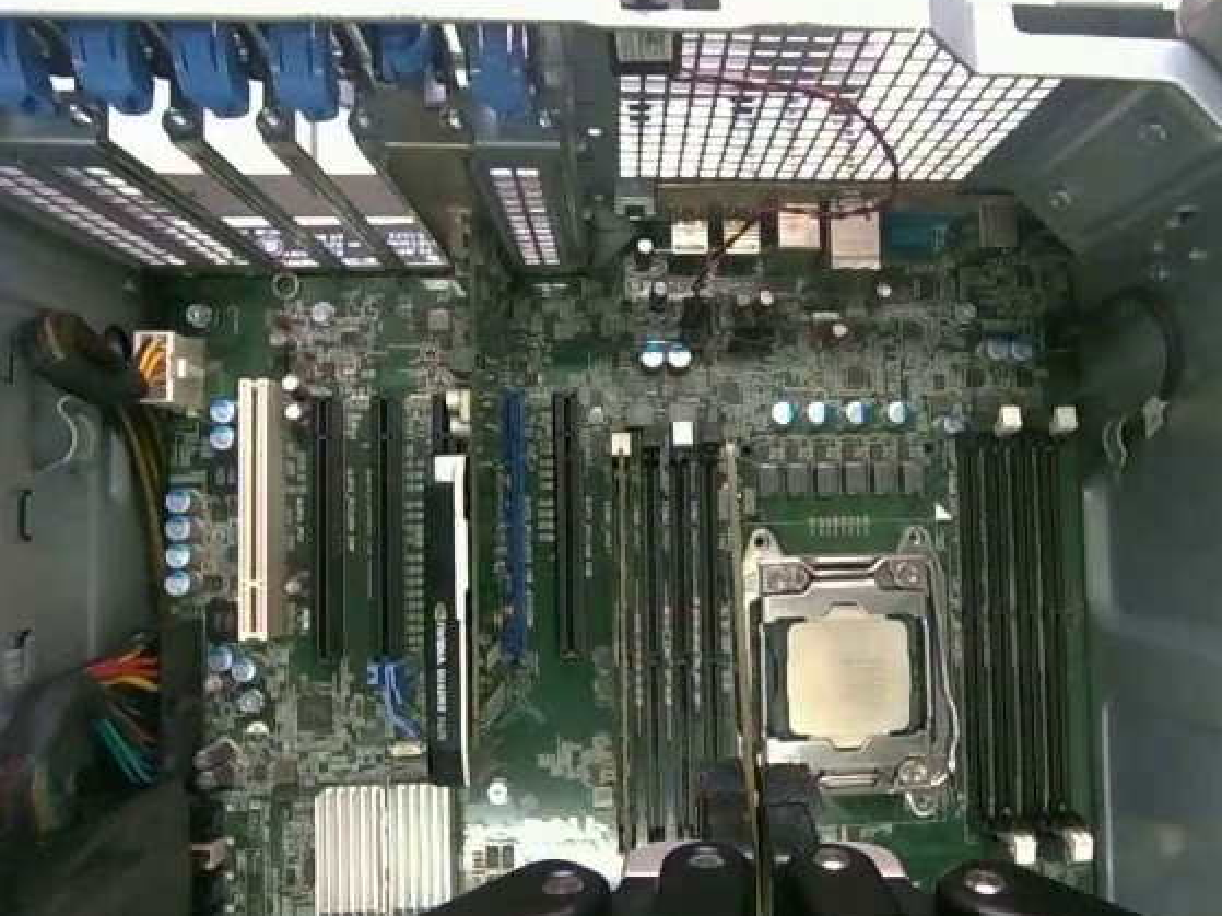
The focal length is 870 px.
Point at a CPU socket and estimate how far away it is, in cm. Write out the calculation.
Position in the image: (853, 652)
Endpoints: (841, 557), (864, 792)
Size in the image = sqrt((864 - 841)^2 + (792 - 557)^2) = 236 px
Actual size ≈ 8.2 cm
Depth = focal length * actual size / size in the image = 870 * 8.2 / 236 = 30.2 cm
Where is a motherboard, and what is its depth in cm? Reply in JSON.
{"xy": [492, 532], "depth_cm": 25.3}
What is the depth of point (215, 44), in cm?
18.0
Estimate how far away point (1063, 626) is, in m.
0.312
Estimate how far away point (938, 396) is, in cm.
31.5
